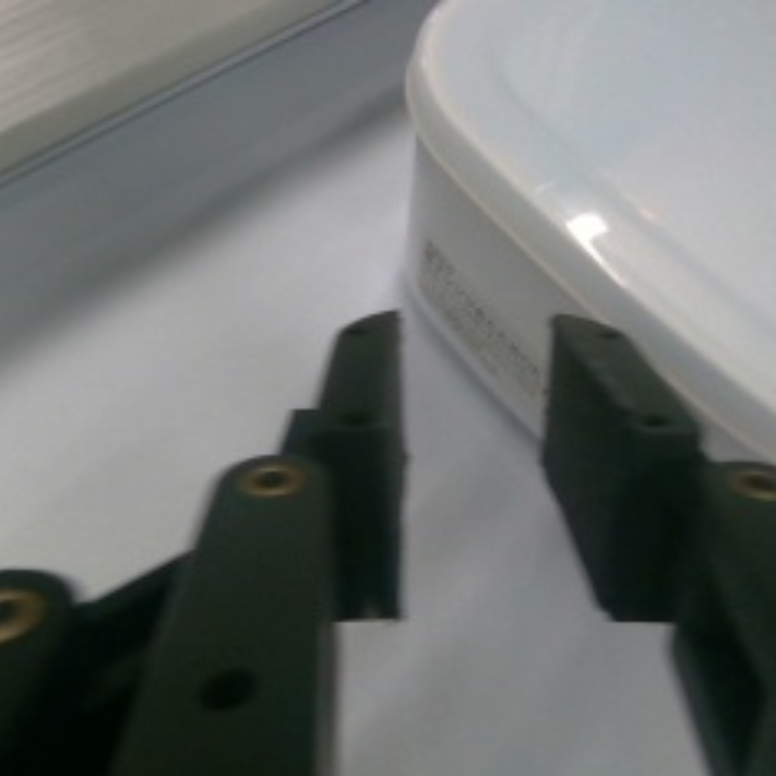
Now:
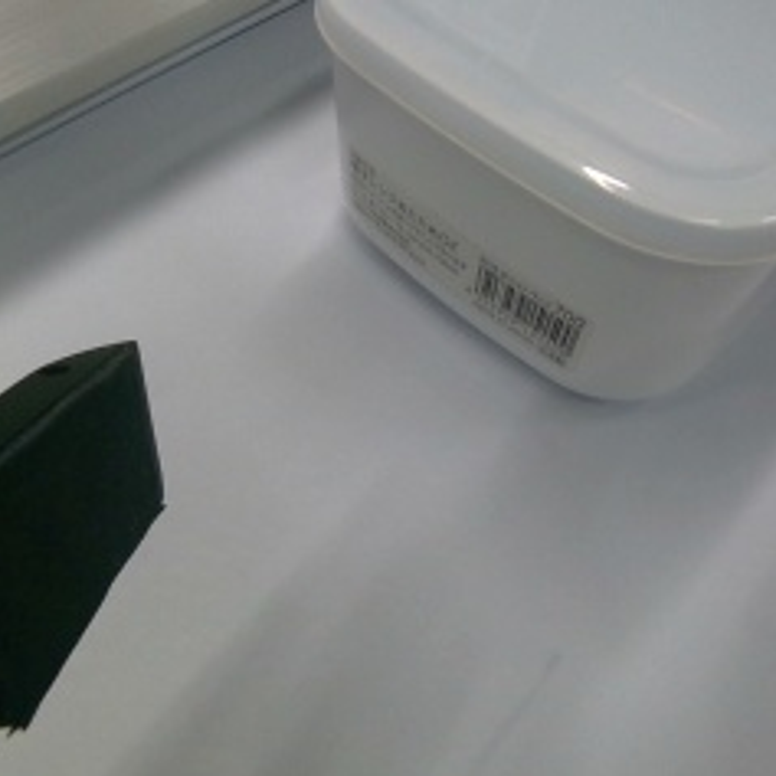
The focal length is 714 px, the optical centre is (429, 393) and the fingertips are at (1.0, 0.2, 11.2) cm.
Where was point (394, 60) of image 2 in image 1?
[501, 177]
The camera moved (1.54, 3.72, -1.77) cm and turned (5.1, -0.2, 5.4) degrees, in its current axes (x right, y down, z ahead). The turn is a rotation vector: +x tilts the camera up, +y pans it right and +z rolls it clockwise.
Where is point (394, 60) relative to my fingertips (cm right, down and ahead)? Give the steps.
Match in image 1: (501, 177)
Lens distortion: small
Without the rotation = (501, 177) rotated by (-5.1, 0.2, -5.4) degrees = (485, 239)
Parallax in y = 239 - 60 = 179 px
Pixels from centre = 239 - 393 = -154 px
Depth = (focal length × move down - pixels from centre × move ahead) / parallax = (714 × 3.72 - (-154) × (-1.77)) / 179 = (2656.08 - 272.58) / 179 = 2383.5 / 179 = 13.3 cm
Right of the camera = (x - centre x) × depth / focal length = (394 - 429) × 13.3 / 714 = -0.7 cm
Down from the camera = (y - centre y) × depth / focal length = (60 - 393) × 13.3 / 714 = -6.2 cm
From the fingertips = (right, down, depth) - fingertips = (-0.7, -6.2, 13.3) - (1.0, 0.2, 11.2) = (-1.7, -6.4, 2.1) cm
Between the fingers? no
